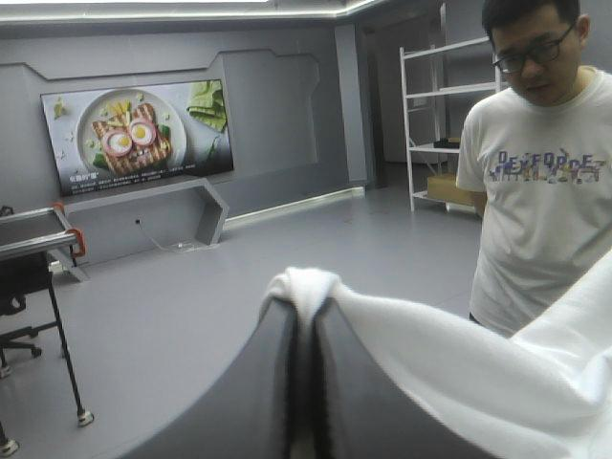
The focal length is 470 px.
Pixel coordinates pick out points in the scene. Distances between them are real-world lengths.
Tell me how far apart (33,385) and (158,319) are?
2.606 ft

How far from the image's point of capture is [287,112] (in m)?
4.428

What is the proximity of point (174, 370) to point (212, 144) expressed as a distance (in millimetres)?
2077

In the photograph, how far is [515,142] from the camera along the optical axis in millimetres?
955

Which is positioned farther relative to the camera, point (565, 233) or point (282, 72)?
point (282, 72)

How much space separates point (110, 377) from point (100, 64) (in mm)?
2315

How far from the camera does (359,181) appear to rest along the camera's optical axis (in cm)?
480.3

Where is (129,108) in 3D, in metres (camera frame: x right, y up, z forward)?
(-1.364, 0.772, 3.762)

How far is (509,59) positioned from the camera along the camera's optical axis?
2.635ft

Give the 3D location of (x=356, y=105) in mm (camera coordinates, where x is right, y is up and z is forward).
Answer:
(527, 981, 4616)

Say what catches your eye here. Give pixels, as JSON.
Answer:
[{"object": "T-shirt", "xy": [458, 372]}]

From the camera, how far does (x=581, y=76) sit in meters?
0.865

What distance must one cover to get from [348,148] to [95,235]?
249.0cm

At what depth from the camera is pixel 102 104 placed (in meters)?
3.667

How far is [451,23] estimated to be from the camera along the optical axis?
13.379 feet

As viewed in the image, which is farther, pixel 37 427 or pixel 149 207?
pixel 149 207

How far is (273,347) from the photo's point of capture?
0.294ft

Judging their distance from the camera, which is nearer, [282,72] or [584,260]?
[584,260]
